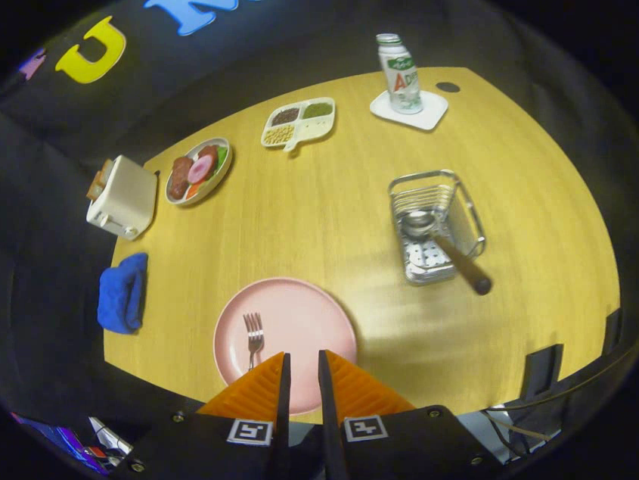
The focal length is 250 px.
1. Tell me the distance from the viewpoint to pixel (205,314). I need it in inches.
13.7 inches.
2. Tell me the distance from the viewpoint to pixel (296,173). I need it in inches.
16.4 inches.
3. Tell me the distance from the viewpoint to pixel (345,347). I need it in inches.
10.0 inches.
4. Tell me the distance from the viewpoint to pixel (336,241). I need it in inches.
13.0 inches.
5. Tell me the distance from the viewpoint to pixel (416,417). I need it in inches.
2.3 inches.
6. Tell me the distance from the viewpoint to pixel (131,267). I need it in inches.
16.4 inches.
